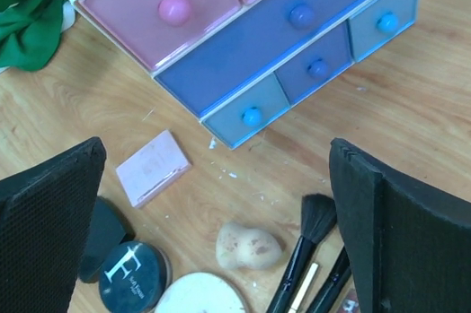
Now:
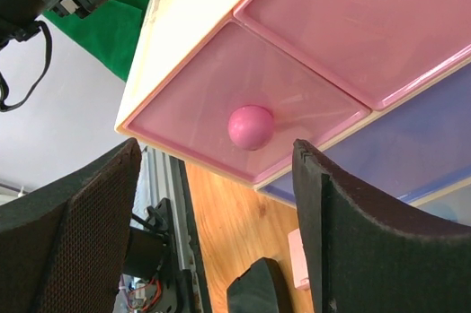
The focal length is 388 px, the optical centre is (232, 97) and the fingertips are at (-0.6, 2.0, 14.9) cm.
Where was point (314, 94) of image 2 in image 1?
out of view
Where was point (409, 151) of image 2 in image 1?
[250, 43]
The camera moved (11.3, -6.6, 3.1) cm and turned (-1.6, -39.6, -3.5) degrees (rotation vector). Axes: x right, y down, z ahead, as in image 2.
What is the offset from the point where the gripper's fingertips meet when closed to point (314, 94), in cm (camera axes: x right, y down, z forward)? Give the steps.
Match in image 1: out of view, so can't triangulate
Estimated depth ≈ 15.2 cm
Right of the camera = (x − centre x) × depth ÷ focal length = (314 − 232) × 15.2 ÷ 388 = 3.2 cm
Down from the camera = (y − centre y) × depth ÷ focal length = (94 − 97) × 15.2 ÷ 388 = -0.1 cm
From the fingertips = (right, down, depth) − fingertips = (3.2, -0.1, 15.2) − (-0.6, 2.0, 14.9) = (3.8, -2.1, 0.3) cm
Is that point where the fingertips would close? no
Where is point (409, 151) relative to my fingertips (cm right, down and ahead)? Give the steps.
Match in image 1: (250, 43)
Lens distortion: small
With the camera's turn undone = (250, 43) rotated by (1.6, 39.6, 3.5) degrees = (591, 22)
Disparity in x = 591 − 409 = 182 px
Pixels from centre = 591 − 232 = 359 px
Depth = (focal length × move right − pixels from centre × move ahead) ÷ disparity = (388 × 11.3 − 359 × 3.1) ÷ 182 = (4384.4 − 1112.9) ÷ 182 = 3271.5 ÷ 182 = 18.0 cm
Right of the camera = (x − centre x) × depth ÷ focal length = (409 − 232) × 18.0 ÷ 388 = 8.2 cm
Down from the camera = (y − centre y) × depth ÷ focal length = (151 − 97) × 18.0 ÷ 388 = 2.5 cm
From the fingertips = (right, down, depth) − fingertips = (8.2, 2.5, 18.0) − (-0.6, 2.0, 14.9) = (8.8, 0.5, 3.1) cm
Is that point where the fingertips would close? no
